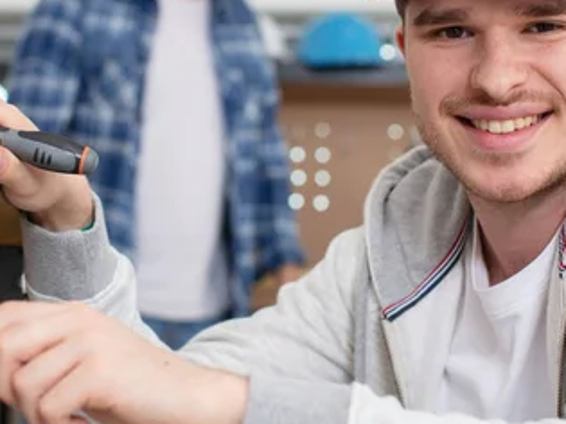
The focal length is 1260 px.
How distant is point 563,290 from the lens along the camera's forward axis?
1.07 metres

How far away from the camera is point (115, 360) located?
73 cm

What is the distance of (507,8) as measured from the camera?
1.12m

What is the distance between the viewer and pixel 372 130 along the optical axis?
3393 mm

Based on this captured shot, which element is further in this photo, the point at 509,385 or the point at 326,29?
the point at 326,29

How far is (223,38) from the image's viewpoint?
262cm

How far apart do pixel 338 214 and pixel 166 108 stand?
90cm

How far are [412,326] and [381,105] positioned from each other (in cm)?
223

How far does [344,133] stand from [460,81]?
221cm

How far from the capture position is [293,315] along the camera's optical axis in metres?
1.32

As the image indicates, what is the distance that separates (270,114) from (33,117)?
0.53 meters

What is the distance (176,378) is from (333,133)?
2659mm

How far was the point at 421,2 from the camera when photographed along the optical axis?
1170mm

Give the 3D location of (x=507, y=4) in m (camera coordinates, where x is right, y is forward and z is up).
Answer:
(0.20, 1.12, 0.18)

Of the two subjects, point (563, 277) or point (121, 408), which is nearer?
point (121, 408)

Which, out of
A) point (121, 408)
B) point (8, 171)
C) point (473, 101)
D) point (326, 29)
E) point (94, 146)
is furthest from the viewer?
point (326, 29)

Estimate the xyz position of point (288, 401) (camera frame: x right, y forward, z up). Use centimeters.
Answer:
(0, 76, -11)

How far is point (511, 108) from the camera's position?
1152mm

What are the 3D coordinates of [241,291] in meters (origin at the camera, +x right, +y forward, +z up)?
(-0.08, 2.54, -0.16)

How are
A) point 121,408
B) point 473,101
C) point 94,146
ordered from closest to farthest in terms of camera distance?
point 121,408 < point 473,101 < point 94,146

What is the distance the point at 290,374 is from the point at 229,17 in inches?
58.3

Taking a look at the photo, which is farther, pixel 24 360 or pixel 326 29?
pixel 326 29

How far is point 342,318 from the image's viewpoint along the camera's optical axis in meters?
1.30
